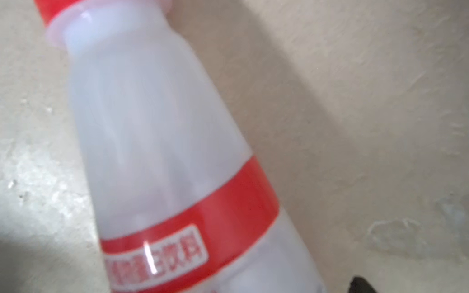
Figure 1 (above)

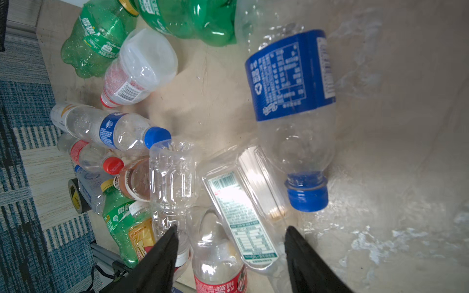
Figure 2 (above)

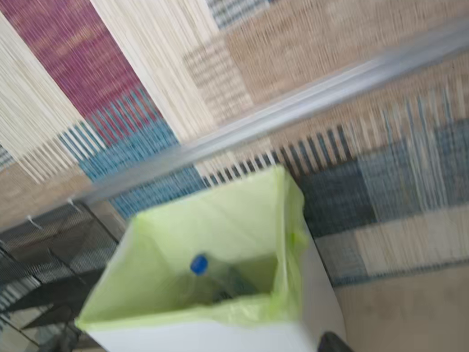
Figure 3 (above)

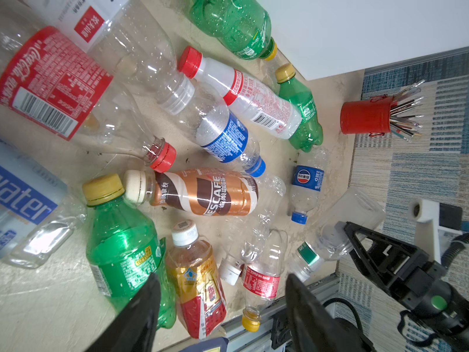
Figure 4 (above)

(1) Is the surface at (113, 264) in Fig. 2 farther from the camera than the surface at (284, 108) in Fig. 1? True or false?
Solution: true
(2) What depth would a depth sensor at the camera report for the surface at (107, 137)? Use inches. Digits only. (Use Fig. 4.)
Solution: 6.1
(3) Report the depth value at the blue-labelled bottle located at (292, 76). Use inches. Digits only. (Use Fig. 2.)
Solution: 3.8
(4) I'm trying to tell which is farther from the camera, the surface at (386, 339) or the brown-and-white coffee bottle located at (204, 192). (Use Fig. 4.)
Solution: surface at (386, 339)
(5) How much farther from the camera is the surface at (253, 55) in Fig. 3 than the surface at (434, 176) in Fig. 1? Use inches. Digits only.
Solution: 12.9
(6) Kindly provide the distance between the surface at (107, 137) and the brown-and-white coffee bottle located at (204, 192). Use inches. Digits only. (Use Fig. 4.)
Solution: 4.3
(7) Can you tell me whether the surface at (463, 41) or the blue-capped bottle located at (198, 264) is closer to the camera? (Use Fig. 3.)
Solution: surface at (463, 41)
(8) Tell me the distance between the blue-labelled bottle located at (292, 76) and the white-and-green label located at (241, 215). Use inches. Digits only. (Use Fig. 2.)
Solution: 3.8
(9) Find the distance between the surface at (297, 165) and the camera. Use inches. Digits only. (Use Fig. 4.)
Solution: 17.2
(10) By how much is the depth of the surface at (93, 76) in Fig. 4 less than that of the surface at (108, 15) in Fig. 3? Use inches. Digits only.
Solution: 10.9
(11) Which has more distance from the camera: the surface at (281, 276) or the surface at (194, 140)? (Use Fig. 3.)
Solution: surface at (194, 140)
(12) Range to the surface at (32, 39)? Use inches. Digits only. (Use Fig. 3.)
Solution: 17.1
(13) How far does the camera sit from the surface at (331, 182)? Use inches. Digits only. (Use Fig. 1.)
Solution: 4.3
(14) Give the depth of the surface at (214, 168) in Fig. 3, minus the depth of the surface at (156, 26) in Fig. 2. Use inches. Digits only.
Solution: 15.1
